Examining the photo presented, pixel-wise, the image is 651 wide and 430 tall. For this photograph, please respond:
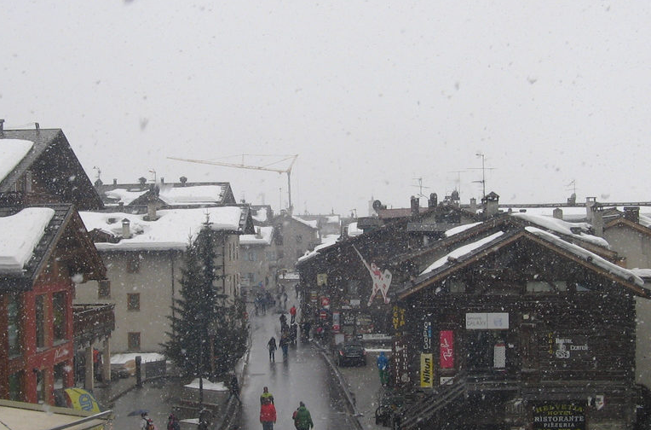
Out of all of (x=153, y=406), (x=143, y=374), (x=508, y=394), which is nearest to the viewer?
(x=508, y=394)

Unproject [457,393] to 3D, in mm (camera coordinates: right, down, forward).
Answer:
(4141, 5620, 23562)

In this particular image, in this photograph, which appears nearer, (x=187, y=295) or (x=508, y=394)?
(x=508, y=394)

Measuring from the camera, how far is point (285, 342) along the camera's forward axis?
136 feet

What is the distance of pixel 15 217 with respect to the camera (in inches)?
775

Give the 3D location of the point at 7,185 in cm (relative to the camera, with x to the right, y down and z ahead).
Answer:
(-917, -84, 2152)

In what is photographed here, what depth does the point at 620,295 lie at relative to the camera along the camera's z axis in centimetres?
2396

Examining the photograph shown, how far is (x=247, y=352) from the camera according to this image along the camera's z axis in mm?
44686

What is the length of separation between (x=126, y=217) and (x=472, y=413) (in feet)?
92.8

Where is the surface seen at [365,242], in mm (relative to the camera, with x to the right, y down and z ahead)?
(2559, 1759, 47509)

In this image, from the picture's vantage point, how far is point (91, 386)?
28.7 meters

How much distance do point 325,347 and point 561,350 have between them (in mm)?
24753

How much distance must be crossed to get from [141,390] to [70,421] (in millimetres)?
19453

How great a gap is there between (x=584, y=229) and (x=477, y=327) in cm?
1063

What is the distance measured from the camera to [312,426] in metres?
22.5

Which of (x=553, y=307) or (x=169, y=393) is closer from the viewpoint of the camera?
(x=553, y=307)

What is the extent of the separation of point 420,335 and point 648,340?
37.6ft

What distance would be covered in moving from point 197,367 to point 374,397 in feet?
31.3

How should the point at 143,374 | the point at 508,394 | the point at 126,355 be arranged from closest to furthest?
the point at 508,394 < the point at 143,374 < the point at 126,355

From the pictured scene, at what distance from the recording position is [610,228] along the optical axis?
102ft

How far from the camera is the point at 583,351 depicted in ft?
78.9

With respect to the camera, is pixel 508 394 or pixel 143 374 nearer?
pixel 508 394

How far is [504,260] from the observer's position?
966 inches
